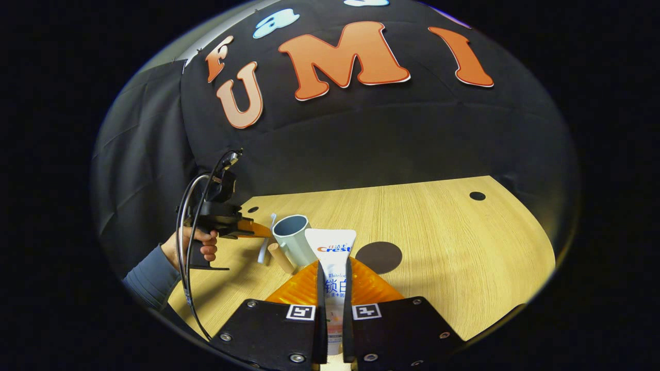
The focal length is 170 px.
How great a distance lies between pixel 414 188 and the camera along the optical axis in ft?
1.617

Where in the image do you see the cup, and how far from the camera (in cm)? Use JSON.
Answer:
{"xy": [292, 238], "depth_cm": 27.6}

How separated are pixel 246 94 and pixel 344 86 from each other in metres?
0.426

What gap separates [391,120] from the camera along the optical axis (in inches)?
16.76

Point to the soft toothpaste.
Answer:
(332, 252)

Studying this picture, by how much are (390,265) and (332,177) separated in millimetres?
438

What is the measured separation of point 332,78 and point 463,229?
579 mm

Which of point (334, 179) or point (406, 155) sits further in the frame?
point (334, 179)

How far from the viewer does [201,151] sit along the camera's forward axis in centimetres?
71.6

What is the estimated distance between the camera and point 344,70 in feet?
1.199

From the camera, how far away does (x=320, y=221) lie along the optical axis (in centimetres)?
46.3

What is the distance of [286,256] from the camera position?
281 millimetres

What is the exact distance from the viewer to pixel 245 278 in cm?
29.0

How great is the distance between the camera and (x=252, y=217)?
0.608m

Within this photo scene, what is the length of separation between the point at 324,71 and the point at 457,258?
64.0 centimetres

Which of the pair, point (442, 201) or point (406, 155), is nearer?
point (442, 201)

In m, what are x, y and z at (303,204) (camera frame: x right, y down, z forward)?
(-0.106, 0.060, 0.605)

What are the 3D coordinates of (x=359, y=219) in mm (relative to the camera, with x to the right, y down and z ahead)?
(74, 87, 425)

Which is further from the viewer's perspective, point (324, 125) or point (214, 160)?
point (214, 160)
